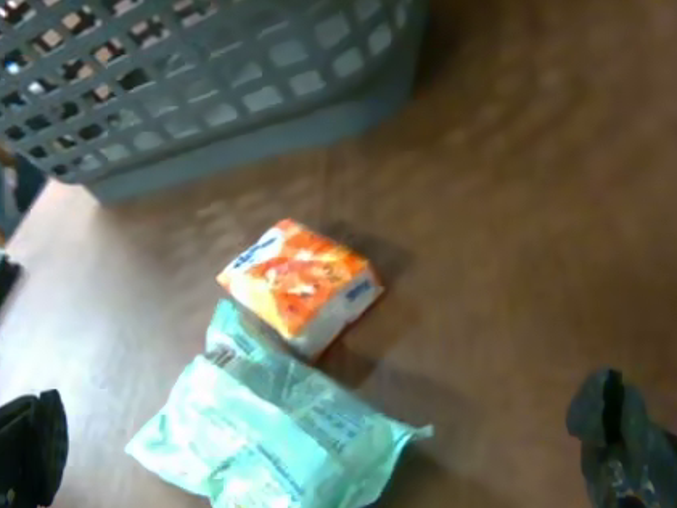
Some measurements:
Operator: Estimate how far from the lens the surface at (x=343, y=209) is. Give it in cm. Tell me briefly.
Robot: Looking through the camera, the surface at (x=343, y=209) is about 31.1 cm away.
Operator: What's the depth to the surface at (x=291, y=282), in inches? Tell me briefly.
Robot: The distance between the lens and the surface at (x=291, y=282) is 9.5 in.
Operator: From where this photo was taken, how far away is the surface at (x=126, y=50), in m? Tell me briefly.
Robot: From the viewpoint of this photo, the surface at (x=126, y=50) is 0.324 m away.
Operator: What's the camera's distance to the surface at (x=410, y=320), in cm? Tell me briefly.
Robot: In camera coordinates, the surface at (x=410, y=320) has a depth of 23.6 cm.
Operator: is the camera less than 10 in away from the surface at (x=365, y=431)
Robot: Yes.
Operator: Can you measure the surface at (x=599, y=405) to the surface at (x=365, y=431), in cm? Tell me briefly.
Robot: The distance of the surface at (x=599, y=405) from the surface at (x=365, y=431) is about 9.7 cm.
